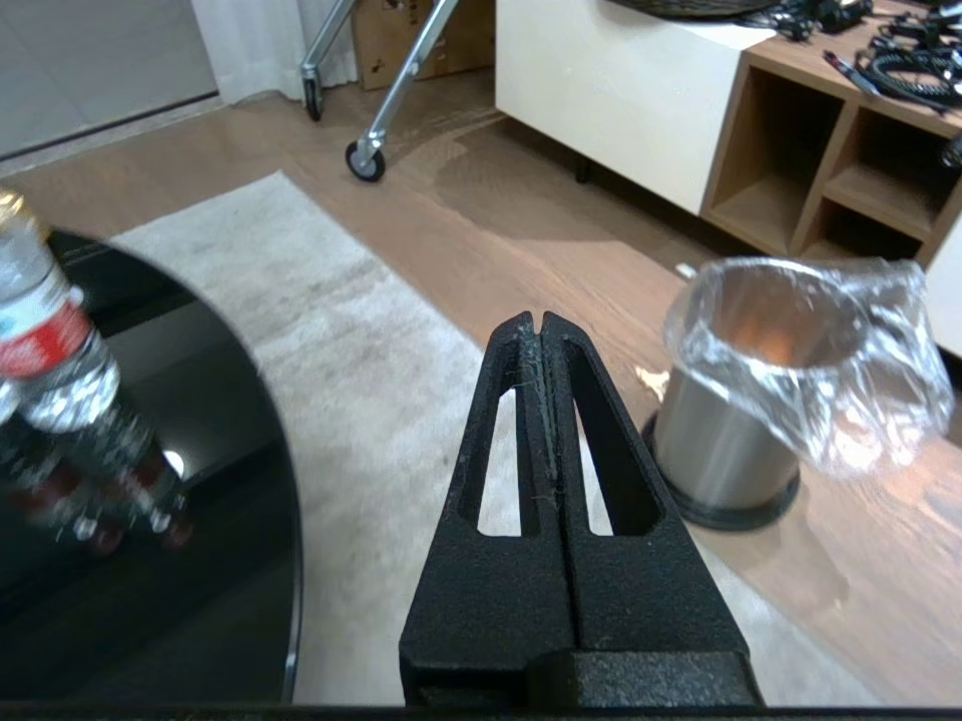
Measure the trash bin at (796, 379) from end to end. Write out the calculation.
Actual size: about 33.1 cm
Opposite edges: (657, 414), (934, 345)
Size in the image = sqrt((934 - 657)^2 + (414 - 345)^2) = 285 px
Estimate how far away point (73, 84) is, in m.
2.031
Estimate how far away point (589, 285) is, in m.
1.297
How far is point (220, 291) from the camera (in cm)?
128.5
